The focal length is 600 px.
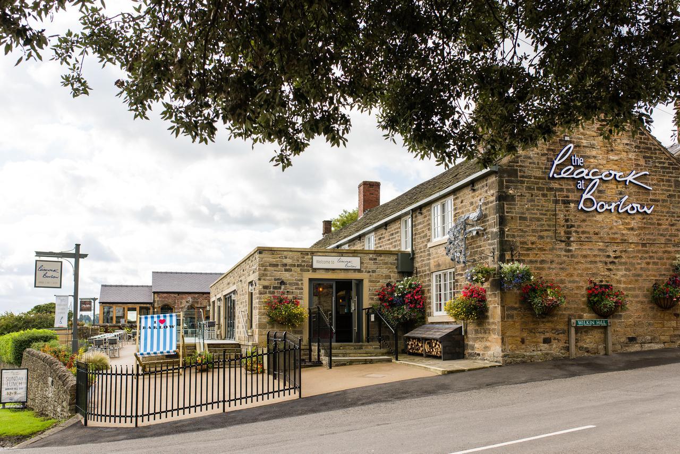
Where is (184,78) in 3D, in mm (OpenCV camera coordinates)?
(-2011, -1915, 7730)

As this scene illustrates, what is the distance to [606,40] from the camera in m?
8.47

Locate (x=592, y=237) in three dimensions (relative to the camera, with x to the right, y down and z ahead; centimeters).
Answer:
(676, 28, 1599)

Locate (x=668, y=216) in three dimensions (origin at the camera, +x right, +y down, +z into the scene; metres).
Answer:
(9.24, -0.31, 16.83)

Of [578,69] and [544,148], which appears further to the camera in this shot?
[544,148]

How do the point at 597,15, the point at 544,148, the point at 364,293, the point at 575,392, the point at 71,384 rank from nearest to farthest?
the point at 597,15
the point at 575,392
the point at 71,384
the point at 544,148
the point at 364,293

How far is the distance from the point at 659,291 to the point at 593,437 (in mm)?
10061

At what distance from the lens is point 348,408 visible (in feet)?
36.8

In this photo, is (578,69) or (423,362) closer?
(578,69)

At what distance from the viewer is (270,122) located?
27.3 ft

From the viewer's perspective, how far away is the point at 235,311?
80.0 feet

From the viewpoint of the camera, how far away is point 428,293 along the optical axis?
19.1m

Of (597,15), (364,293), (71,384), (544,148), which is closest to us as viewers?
(597,15)

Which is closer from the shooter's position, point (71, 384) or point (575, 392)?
point (575, 392)

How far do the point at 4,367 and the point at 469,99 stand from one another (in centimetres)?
2427

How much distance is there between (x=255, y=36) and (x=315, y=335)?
1301 centimetres

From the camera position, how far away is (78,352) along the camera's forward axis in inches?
823

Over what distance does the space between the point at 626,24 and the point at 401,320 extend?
1211 centimetres

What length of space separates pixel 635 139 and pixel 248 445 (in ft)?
45.7

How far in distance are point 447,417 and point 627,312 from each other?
864 centimetres

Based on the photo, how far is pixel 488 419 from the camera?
30.1 ft

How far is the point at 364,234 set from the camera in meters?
26.0

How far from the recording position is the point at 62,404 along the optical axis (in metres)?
13.6
